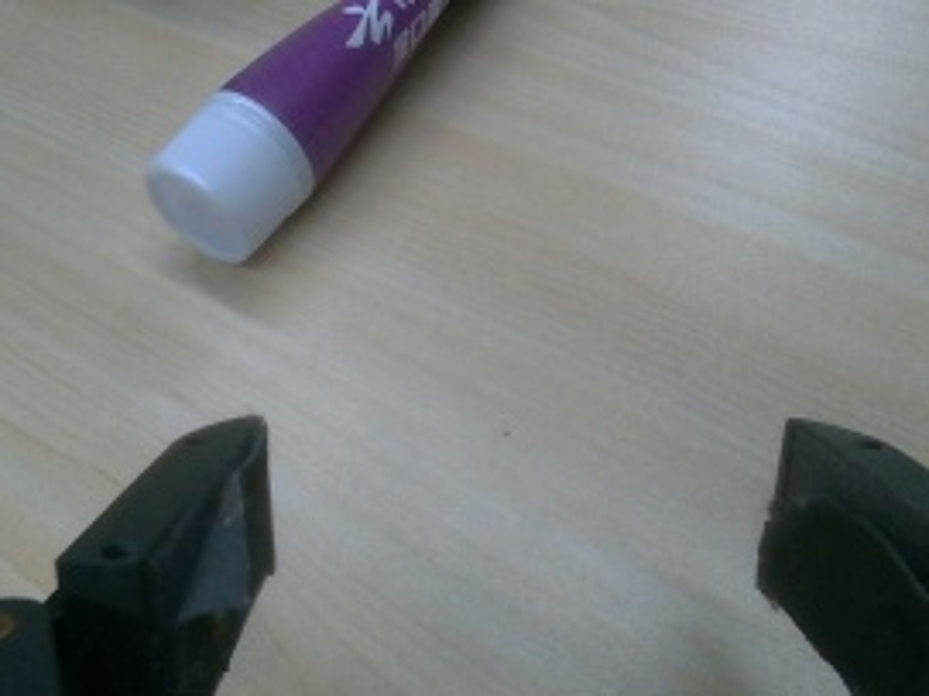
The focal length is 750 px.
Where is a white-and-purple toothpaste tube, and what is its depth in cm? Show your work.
Position in the image: (248, 159)
Endpoints: (251, 61), (346, 145)
Apparent span = sqrt((346 - 251)^2 + (145 - 61)^2) = 127 px
True span ≈ 2.6 cm
Distance from the camera = focal length * true span / apparent span = 750 * 2.6 / 127 = 15.4 cm
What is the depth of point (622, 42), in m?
0.200
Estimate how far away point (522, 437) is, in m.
0.144
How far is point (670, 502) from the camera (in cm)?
13.5
